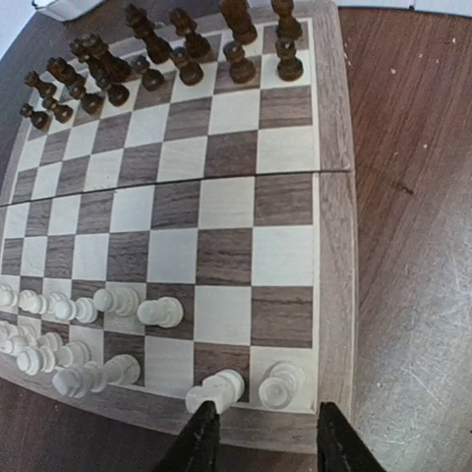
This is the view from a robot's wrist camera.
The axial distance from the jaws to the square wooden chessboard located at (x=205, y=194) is 4 inches.
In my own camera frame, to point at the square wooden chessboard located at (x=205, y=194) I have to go up.
